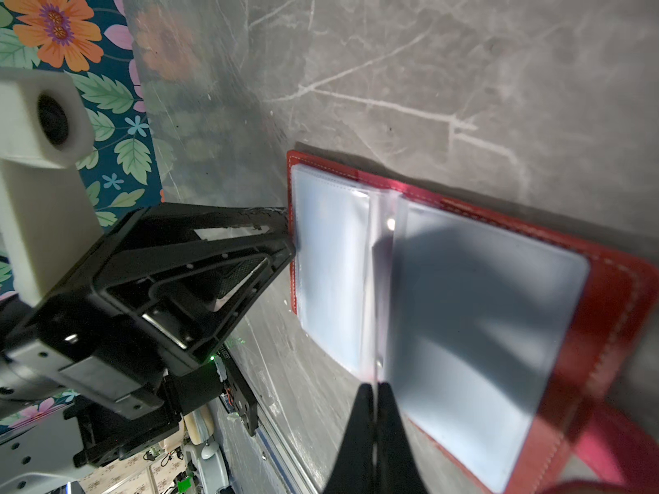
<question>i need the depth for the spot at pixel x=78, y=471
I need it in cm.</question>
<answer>32.0cm.</answer>
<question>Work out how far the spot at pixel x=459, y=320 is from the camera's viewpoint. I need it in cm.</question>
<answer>9.7cm.</answer>
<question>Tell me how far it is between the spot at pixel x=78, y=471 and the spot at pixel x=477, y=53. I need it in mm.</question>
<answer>461mm.</answer>
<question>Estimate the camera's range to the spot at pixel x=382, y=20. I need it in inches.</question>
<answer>3.8in.</answer>
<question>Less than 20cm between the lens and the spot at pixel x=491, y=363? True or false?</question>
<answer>True.</answer>
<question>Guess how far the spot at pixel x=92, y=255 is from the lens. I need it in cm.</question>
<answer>15.6cm.</answer>
